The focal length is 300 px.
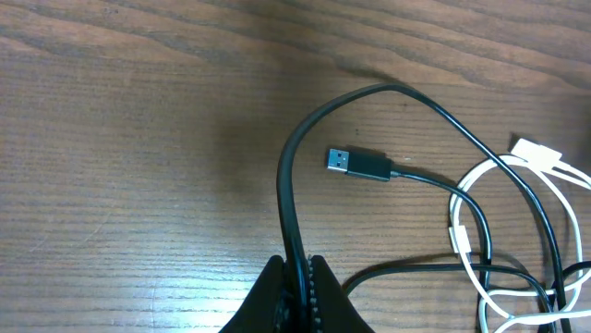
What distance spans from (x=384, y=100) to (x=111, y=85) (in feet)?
0.54

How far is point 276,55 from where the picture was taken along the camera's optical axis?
184 millimetres

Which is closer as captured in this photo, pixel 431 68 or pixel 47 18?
pixel 47 18

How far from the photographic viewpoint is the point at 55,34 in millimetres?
163

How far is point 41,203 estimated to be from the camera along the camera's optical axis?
0.513 ft

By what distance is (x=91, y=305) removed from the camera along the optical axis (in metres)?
0.16

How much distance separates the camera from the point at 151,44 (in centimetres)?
17.1

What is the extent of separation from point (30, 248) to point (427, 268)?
0.23 meters

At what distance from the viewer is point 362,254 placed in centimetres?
18.6

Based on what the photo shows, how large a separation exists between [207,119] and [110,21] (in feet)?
0.25

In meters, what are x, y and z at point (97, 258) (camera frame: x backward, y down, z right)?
(-0.159, 0.049, -0.108)

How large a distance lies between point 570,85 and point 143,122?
0.979ft

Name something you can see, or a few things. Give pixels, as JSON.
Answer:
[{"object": "shorter white cable", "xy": [457, 239]}]

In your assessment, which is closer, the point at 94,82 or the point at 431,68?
the point at 94,82

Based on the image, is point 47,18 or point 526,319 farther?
point 526,319

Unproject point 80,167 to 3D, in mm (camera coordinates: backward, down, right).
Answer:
(-161, 1, -117)

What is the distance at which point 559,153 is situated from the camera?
213 mm

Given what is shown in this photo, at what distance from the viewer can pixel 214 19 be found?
0.18m
